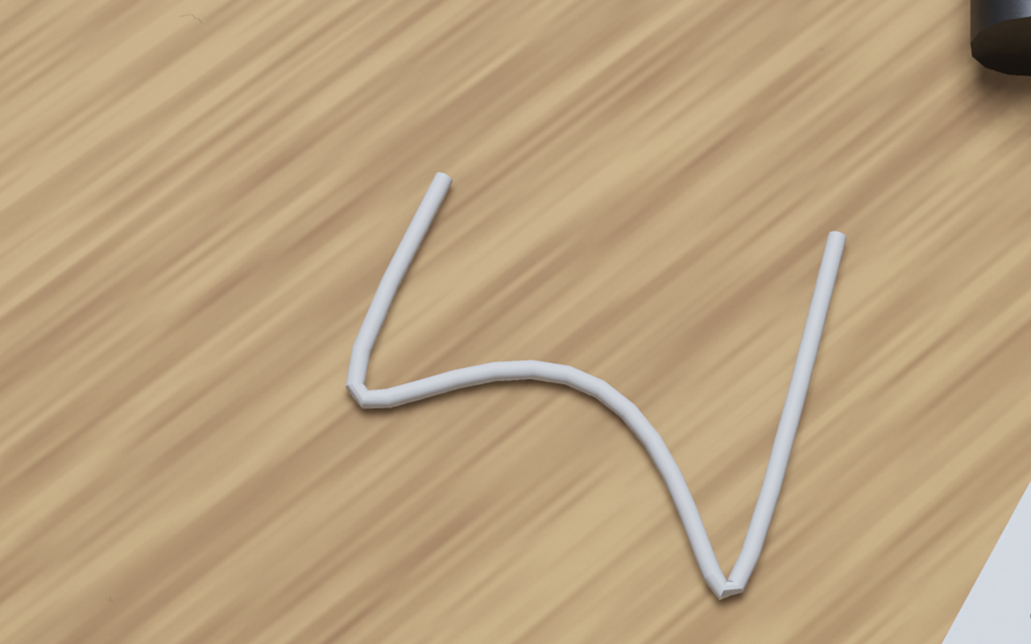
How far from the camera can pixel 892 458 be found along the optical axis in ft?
1.725

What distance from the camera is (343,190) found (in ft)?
1.789

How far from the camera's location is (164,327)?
0.533 m

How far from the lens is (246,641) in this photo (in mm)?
508

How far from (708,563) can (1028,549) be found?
0.065 meters

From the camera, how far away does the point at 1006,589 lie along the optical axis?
0.516 metres

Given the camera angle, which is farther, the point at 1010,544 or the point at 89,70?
the point at 89,70

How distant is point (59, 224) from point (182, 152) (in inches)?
1.19

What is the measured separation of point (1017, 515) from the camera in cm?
52.2

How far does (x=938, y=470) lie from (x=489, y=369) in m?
0.094

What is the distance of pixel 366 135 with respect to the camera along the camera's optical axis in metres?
0.550

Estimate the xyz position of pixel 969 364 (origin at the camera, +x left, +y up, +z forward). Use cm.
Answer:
(-9.4, -0.9, 53.4)

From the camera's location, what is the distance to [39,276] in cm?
53.6

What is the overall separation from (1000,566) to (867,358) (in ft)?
0.167

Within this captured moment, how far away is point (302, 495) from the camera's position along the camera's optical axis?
0.520 metres

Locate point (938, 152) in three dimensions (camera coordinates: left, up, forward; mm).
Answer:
(-91, 36, 552)

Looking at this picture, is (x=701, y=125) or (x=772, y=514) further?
(x=701, y=125)

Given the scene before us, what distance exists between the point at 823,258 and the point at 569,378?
0.060 metres

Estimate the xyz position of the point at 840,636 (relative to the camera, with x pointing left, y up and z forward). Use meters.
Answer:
(-0.065, -0.062, 0.511)

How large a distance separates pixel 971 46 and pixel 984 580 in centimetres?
11.5
